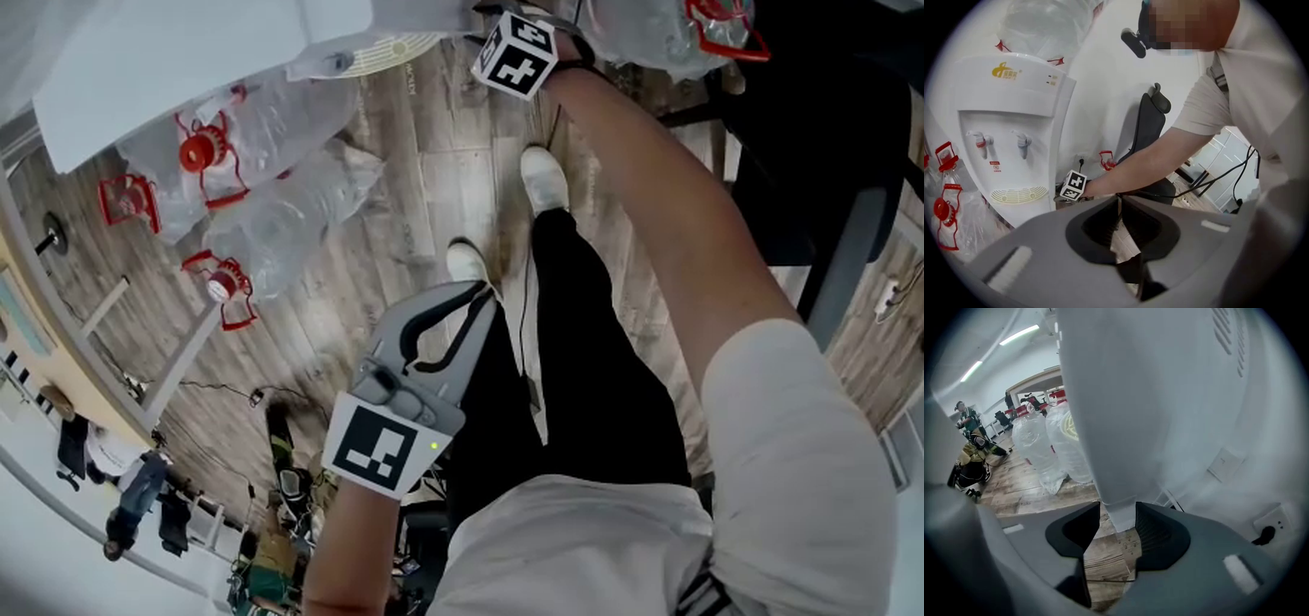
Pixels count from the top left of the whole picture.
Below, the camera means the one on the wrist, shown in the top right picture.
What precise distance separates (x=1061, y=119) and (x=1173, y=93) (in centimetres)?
119.1

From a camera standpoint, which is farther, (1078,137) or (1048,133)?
(1078,137)

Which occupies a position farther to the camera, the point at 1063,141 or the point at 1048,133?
the point at 1063,141

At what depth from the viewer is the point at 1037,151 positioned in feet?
0.68

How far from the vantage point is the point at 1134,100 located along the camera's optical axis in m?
0.63

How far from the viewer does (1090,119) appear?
0.54 m

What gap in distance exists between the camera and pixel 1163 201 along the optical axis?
23.89 inches

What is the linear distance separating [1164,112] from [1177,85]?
0.44 meters

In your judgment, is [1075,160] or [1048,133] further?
[1075,160]

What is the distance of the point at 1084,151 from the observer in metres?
0.66

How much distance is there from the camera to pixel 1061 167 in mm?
624

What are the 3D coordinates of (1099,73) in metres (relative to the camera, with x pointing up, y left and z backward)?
(0.428, 0.094, -0.386)

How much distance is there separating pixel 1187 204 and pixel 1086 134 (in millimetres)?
2162

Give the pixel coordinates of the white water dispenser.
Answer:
[1014, 120]

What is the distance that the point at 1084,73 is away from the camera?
0.35 m

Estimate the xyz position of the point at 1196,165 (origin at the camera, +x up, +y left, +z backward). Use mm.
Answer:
(-388, -2565, -2387)

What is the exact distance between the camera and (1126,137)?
0.85m
